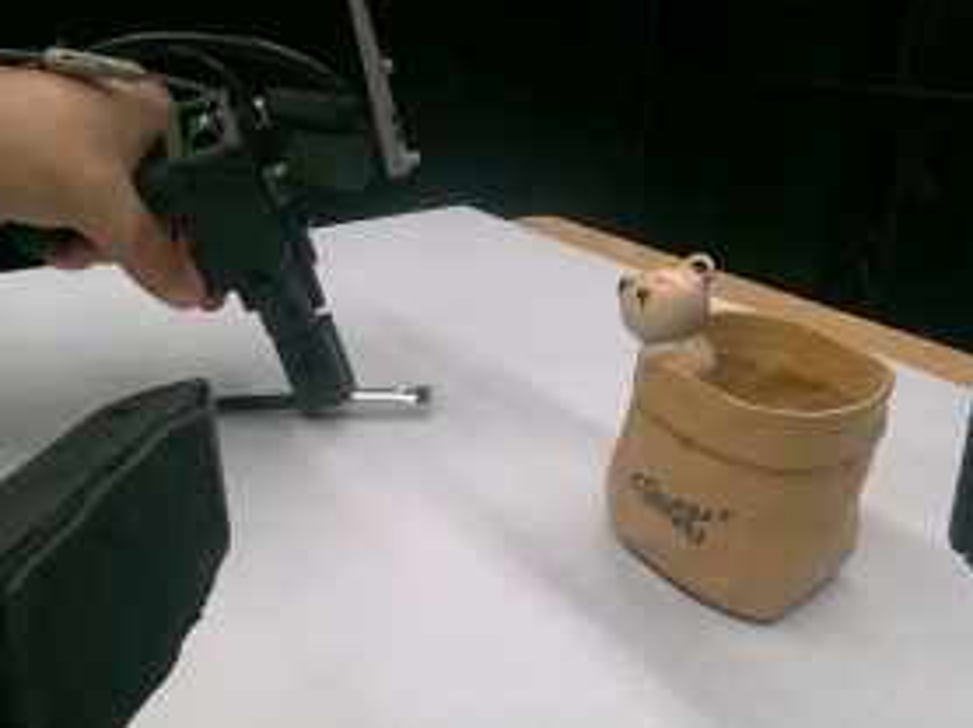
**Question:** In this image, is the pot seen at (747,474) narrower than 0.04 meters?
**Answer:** No

